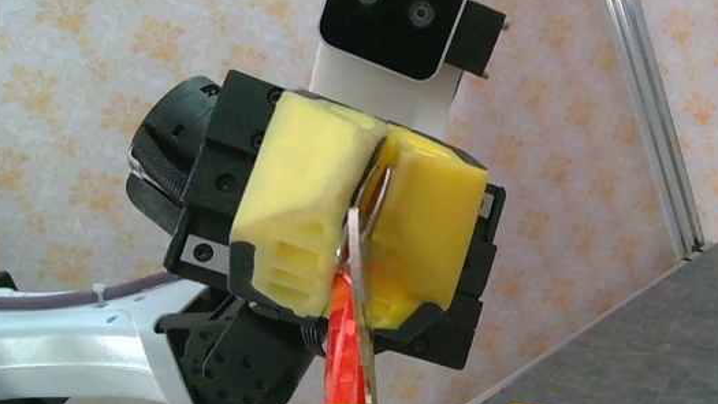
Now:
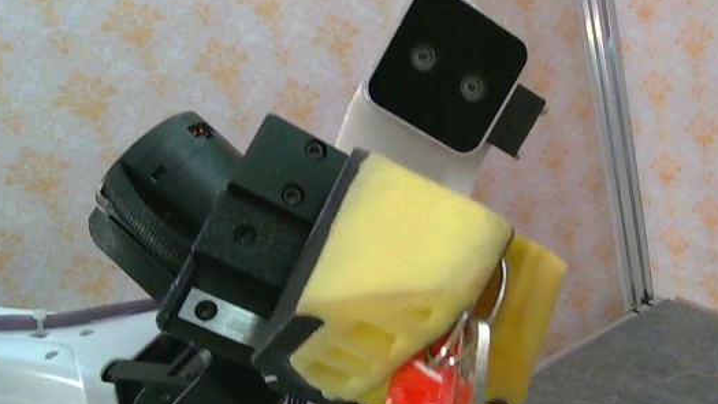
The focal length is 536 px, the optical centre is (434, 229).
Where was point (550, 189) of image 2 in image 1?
[582, 146]
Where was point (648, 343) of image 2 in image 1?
[701, 288]
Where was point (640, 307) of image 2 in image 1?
[691, 255]
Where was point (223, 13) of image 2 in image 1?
[238, 18]
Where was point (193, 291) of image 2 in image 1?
[190, 237]
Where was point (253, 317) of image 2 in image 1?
hidden
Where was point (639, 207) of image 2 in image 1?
[678, 152]
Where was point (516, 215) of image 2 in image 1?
[548, 176]
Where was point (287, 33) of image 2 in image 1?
[301, 28]
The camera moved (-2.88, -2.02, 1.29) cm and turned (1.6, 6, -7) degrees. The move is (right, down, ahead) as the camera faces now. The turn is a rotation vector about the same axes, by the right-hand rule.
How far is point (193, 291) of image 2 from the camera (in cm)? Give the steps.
In image 1: (190, 237)
Lens distortion: small
Without the rotation = (190, 237) rotated by (-1.6, -6, 7) degrees = (119, 218)
Parallax in x = 119 - 193 = -74 px
Pixels from centre = 119 - 434 = -315 px
Depth = (focal length * move right - pixels from centre * move ahead) / parallax = (536 * (-2.88) - (-315) * 1.29) / (-74) = (-1543.68 - (-406.35)) / (-74) = -1137.33 / (-74) = 15.4 cm
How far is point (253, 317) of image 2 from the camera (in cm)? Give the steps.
In image 1: hidden, so can't triangulate
Estimated depth ≈ 15.2 cm
